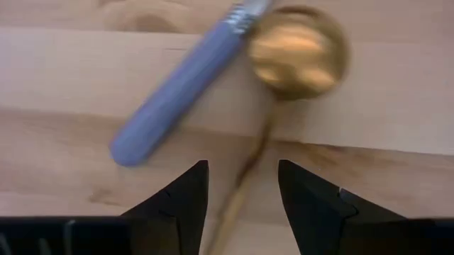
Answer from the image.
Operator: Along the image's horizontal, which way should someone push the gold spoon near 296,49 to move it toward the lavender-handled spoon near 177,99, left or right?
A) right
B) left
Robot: B) left
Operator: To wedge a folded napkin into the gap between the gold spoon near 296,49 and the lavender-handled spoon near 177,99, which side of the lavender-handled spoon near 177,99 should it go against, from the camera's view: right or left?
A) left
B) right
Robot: B) right
